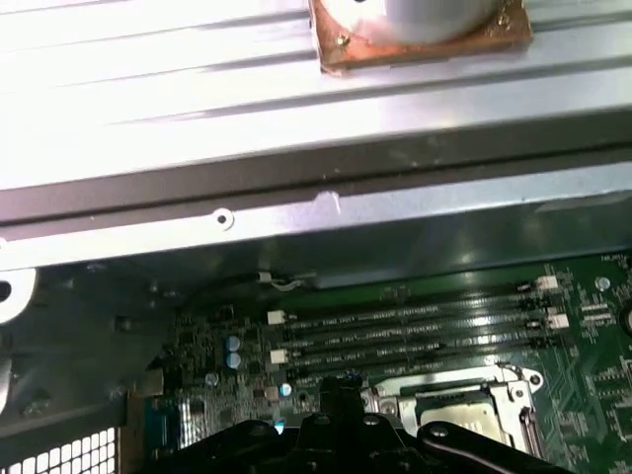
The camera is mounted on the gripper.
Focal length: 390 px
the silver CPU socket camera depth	20.5 cm
